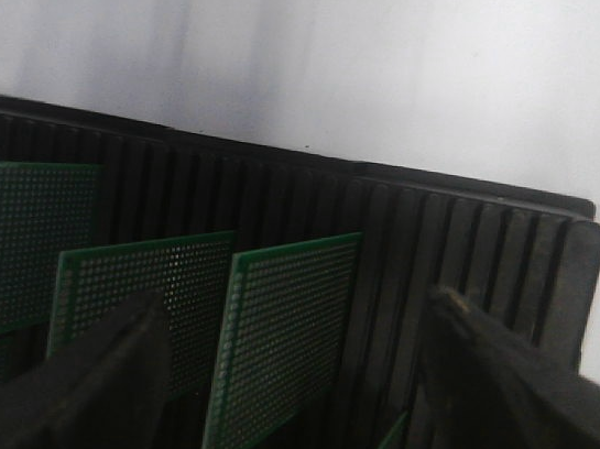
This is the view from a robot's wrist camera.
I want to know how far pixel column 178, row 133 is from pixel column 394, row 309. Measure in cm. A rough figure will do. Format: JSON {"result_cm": 12}
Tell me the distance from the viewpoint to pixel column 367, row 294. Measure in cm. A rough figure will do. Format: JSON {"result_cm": 19}
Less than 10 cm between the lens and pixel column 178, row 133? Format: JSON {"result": false}
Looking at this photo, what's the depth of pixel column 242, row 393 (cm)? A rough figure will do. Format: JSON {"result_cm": 14}
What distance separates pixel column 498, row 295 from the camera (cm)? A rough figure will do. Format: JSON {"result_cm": 19}
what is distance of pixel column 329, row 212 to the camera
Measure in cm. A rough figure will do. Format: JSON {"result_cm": 19}
